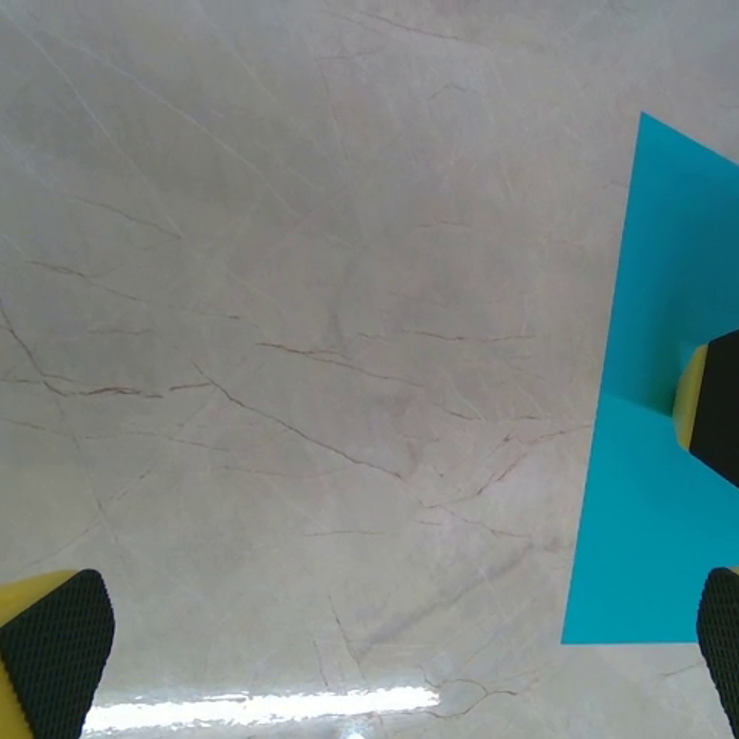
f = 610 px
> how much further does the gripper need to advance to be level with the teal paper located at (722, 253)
17 centimeters.
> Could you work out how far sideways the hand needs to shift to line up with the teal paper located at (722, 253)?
13 centimeters to the right.
